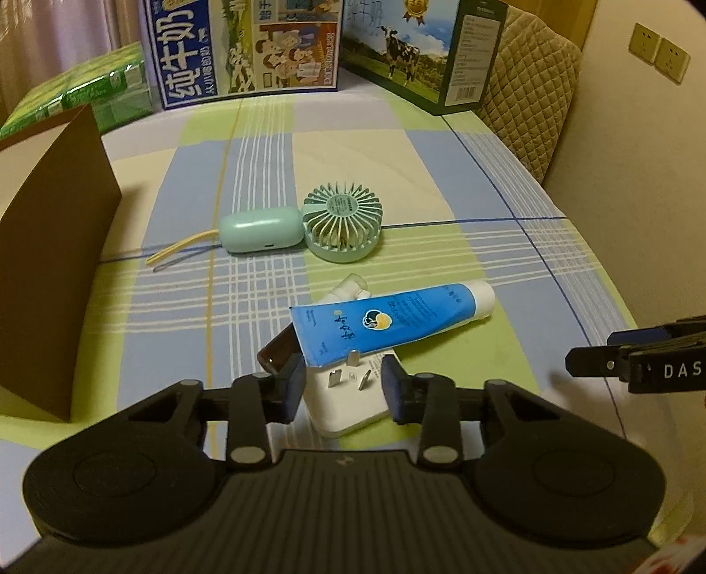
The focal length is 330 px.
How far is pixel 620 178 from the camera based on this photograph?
577 millimetres

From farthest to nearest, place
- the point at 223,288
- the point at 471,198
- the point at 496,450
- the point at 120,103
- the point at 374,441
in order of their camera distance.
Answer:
the point at 120,103, the point at 471,198, the point at 223,288, the point at 374,441, the point at 496,450

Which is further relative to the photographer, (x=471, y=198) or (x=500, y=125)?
(x=500, y=125)

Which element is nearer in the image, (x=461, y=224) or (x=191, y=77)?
(x=461, y=224)

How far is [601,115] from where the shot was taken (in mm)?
573

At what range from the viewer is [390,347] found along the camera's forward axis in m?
0.19

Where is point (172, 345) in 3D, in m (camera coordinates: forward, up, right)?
(0.207, -0.045, -0.123)

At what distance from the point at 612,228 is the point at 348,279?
80.6 centimetres

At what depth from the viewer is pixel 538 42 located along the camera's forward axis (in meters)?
0.49

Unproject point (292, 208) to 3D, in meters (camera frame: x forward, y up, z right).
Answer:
(0.254, 0.057, -0.042)

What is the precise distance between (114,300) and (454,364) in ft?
0.89

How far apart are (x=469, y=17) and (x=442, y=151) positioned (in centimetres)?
20.6

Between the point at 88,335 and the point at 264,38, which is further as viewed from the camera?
the point at 264,38

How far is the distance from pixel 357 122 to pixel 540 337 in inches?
13.35

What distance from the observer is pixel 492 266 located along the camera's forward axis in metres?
0.27

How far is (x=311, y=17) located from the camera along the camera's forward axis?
351mm

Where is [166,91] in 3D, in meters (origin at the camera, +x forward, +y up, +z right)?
(0.387, 0.289, -0.274)

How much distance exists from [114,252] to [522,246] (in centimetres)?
39.1

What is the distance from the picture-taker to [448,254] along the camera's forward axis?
27.6 cm

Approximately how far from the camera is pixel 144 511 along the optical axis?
0.04m

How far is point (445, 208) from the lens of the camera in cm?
31.3

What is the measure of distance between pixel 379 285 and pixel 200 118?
356 millimetres

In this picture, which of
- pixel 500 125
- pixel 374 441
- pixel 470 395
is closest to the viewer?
pixel 470 395
